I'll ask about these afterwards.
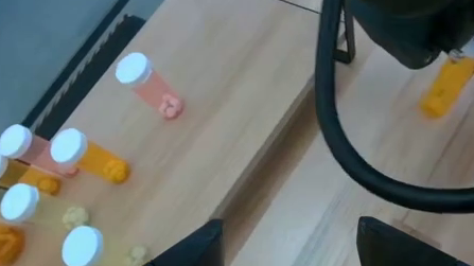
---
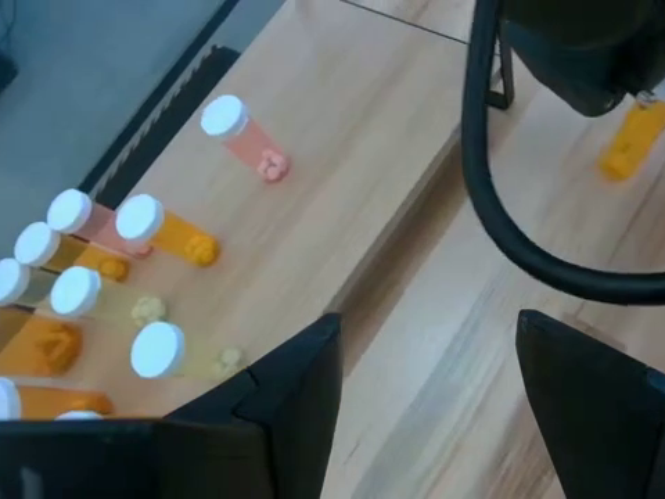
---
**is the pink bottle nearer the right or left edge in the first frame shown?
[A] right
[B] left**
B

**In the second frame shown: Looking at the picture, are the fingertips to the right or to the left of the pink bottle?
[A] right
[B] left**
A

